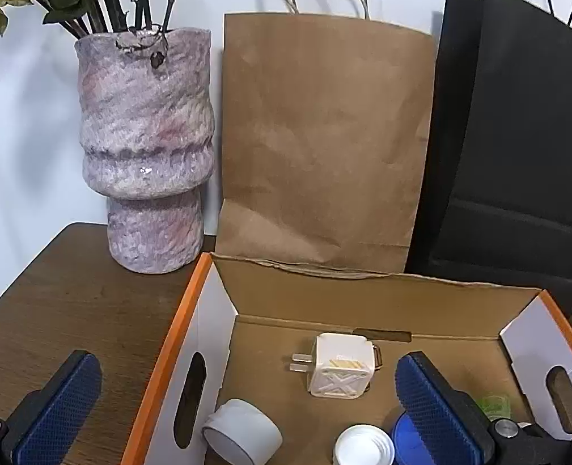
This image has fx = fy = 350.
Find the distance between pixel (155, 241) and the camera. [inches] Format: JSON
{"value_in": 12.6}

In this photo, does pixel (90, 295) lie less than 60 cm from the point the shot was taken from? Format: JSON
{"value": true}

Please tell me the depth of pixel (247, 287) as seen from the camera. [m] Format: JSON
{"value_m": 0.281}

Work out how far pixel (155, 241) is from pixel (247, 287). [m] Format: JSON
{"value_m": 0.109}

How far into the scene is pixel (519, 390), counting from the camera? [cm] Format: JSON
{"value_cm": 24.8}

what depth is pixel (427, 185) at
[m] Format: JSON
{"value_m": 0.320}

